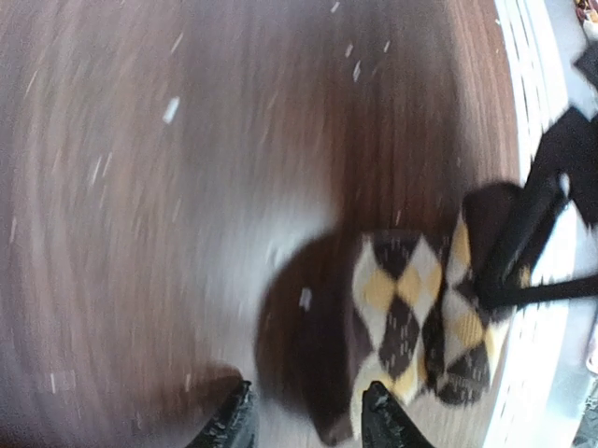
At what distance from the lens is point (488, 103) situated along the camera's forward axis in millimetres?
151

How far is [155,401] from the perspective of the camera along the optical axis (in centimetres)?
8.1

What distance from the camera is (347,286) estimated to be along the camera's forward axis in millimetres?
100

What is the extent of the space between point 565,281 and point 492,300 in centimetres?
3.2

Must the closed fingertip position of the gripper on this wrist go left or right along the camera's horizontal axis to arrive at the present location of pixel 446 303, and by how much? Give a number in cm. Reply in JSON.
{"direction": "right", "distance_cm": 5.7}

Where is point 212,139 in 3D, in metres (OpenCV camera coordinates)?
(-0.027, -0.027, 0.086)

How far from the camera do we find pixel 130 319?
0.255 ft

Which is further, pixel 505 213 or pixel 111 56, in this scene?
pixel 505 213

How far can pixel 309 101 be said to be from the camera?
3.93 inches

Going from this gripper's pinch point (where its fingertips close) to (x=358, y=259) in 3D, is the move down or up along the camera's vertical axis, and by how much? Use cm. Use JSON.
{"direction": "up", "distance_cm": 4.5}

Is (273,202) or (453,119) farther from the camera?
(453,119)

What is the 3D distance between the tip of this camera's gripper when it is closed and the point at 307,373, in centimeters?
1.1

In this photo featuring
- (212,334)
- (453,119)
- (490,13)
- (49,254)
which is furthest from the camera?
(490,13)

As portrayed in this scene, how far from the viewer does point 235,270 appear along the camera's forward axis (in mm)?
92

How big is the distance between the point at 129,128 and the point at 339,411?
0.112m

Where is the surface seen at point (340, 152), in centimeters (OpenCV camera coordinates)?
(1.2, -2.8, 10.6)

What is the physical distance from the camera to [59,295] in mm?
68

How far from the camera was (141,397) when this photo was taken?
7.9 centimetres

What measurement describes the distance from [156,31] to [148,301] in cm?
8.1

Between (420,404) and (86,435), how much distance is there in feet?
0.481

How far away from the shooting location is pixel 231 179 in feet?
0.294

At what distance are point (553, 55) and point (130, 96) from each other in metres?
0.358

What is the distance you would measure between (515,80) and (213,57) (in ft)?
0.663

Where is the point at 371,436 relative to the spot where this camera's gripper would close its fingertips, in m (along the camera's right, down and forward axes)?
(0.017, 0.004, -0.018)

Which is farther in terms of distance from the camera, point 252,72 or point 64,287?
point 252,72

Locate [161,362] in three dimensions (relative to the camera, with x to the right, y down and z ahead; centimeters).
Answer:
(-4.3, 3.8, 8.2)

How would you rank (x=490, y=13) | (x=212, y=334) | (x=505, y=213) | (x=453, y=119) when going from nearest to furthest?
(x=212, y=334), (x=505, y=213), (x=453, y=119), (x=490, y=13)
